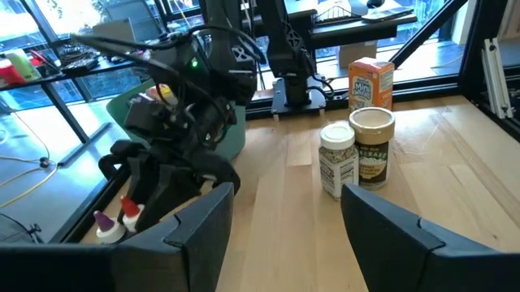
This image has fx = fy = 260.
Operator: Give the along-axis distance from the fingertip plane to the small bottle at 338,152. Measure in centimeters. Round it.
Robot: approx. 23cm
Operator: In this picture, the small bottle at 338,152 is left of the gripper or right?
Robot: right
Operator: Which way is the white cap at 336,134 from the fingertips, left or right, and how far? Measure in centimeters. Round it.
Robot: right 9cm
Operator: Give the depth of the white cap at 336,134 relative to the camera. Measure in centimeters. Round it.
Robot: approx. 35cm
